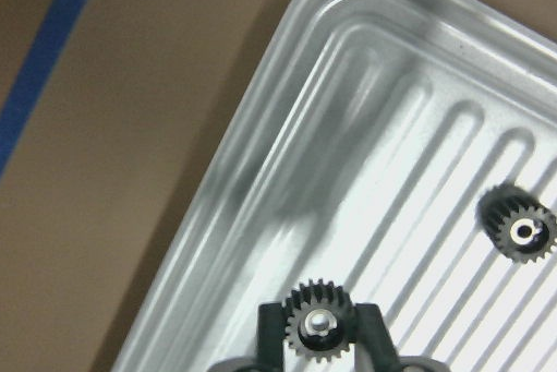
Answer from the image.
For the ribbed silver tray @ [399, 98] versus the bearing gear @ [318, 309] in the camera frame, the vertical direction is up.
In order to be centred horizontally, the ribbed silver tray @ [399, 98] would have to be shifted to the left.
